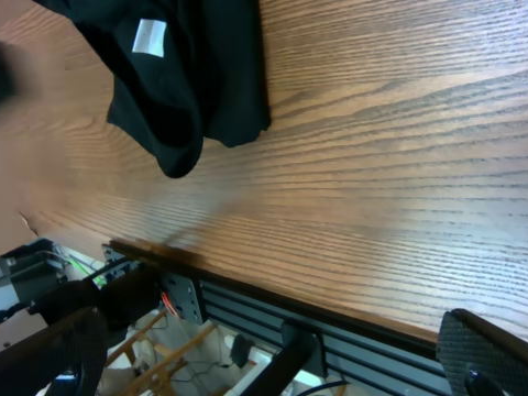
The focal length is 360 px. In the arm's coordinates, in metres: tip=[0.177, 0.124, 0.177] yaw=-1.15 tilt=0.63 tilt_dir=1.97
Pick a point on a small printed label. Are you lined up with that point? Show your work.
Small printed label: pixel (152, 28)
Going straight down, the gripper lands at: (445, 156)
Offset right in the picture ≈ -0.220 m
Offset up in the picture ≈ 0.079 m
Picture right, in the arm's axes = (cos(yaw), sin(yaw)) = (cos(-1.15), sin(-1.15)) = (0.408, -0.913)
Picture up, in the arm's axes = (-sin(yaw), cos(yaw)) = (0.913, 0.408)
Move = offset right × picture right + offset up × picture up = -0.220 × (0.408, -0.913) + 0.079 × (0.913, 0.408) = (-0.018, 0.233) m
Target = tip + move = (0.177, 0.124) + (-0.018, 0.233) = (0.159, 0.357) m
Distance to move = √((-0.018)² + 0.233²) = 0.234 m
Lined up (within 0.02 m)? 0.234 ≥ 0.02, so no
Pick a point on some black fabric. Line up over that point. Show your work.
Black fabric: pixel (189, 97)
Going straight down, the gripper lands at: (445, 156)
Offset right in the picture ≈ -0.188 m
Offset up in the picture ≈ 0.027 m
Picture right, in the arm's axes = (cos(yaw), sin(yaw)) = (cos(-1.15), sin(-1.15)) = (0.408, -0.913)
Picture up, in the arm's axes = (-sin(yaw), cos(yaw)) = (0.913, 0.408)
Move = offset right × picture right + offset up × picture up = -0.188 × (0.408, -0.913) + 0.027 × (0.913, 0.408) = (-0.052, 0.183) m
Target = tip + move = (0.177, 0.124) + (-0.052, 0.183) = (0.125, 0.307) m
Distance to move = √((-0.052)² + 0.183²) = 0.190 m
Lined up before moving (within 0.02 m)? 0.190 ≥ 0.02, so no
